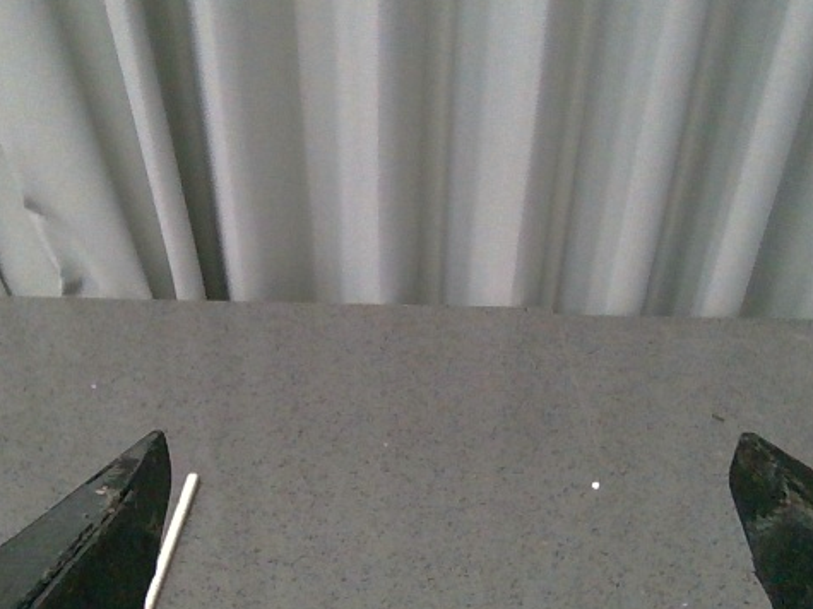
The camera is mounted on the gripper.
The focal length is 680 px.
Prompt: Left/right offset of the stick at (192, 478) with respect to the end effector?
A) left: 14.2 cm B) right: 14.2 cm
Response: A

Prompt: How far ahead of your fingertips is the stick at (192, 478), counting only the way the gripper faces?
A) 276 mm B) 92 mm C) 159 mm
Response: A

